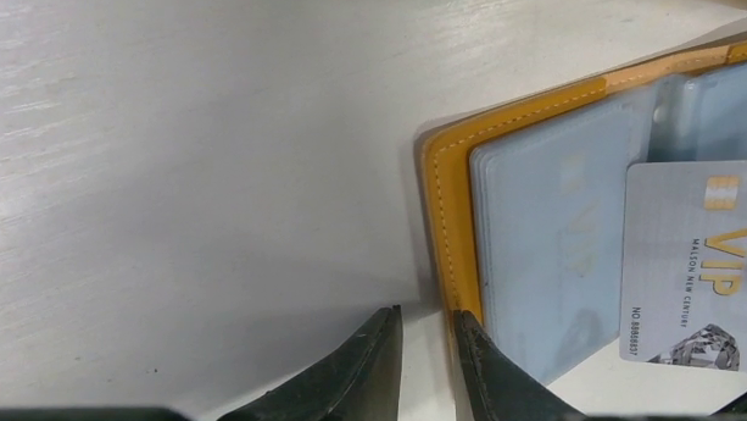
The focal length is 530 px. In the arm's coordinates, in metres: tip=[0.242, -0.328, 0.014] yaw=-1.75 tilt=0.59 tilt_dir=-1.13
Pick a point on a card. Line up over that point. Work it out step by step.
Card: pixel (723, 216)
Spot straight below the gripper: (420, 307)
Gap right in the picture ≈ 0.090 m
Gap up in the picture ≈ 0.019 m
Picture right, in the arm's axes = (cos(yaw), sin(yaw)) = (cos(-1.75), sin(-1.75)) = (-0.178, -0.984)
Picture up, in the arm's axes = (-sin(yaw), cos(yaw)) = (0.984, -0.178)
Move = gap right × picture right + gap up × picture up = 0.090 × (-0.178, -0.984) + 0.019 × (0.984, -0.178) = (0.003, -0.092) m
New position = tip + move = (0.242, -0.328) + (0.003, -0.092) = (0.245, -0.420) m
Length of the move = √(0.003² + (-0.092)²) = 0.092 m
Already lined up (within 0.02 m)? 0.092 ≥ 0.02, so no
